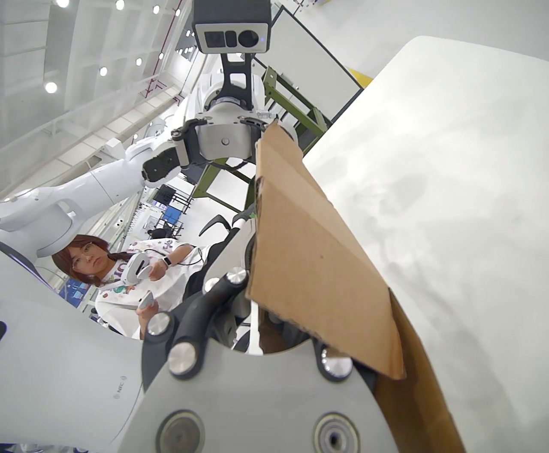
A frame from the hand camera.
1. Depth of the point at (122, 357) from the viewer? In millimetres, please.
401
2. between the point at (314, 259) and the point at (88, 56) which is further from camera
point at (88, 56)
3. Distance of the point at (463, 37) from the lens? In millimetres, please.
885
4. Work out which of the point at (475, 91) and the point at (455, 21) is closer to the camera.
point at (475, 91)
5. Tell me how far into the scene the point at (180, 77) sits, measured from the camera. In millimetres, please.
5831
